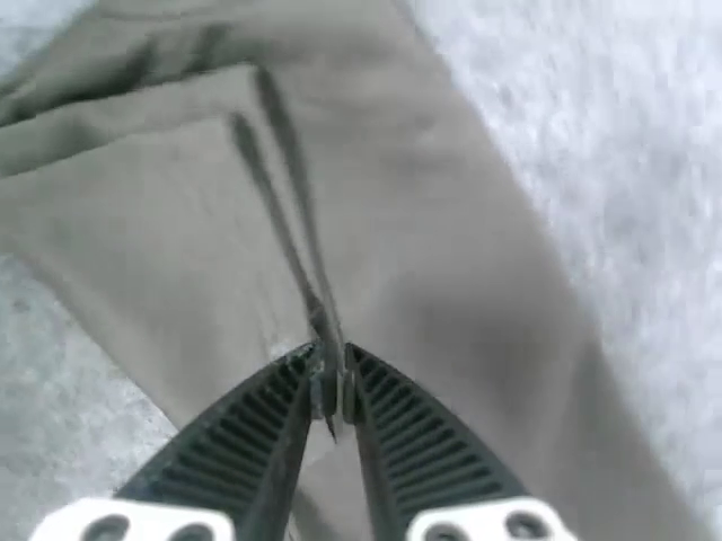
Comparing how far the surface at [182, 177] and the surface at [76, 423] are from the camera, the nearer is the surface at [182, 177].
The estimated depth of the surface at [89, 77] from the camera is 15 centimeters.
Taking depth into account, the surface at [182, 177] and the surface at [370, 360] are 8 centimeters apart.
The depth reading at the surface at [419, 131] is 17 centimeters.
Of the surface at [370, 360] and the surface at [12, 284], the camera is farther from the surface at [12, 284].
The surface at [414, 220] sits 17 centimeters from the camera.
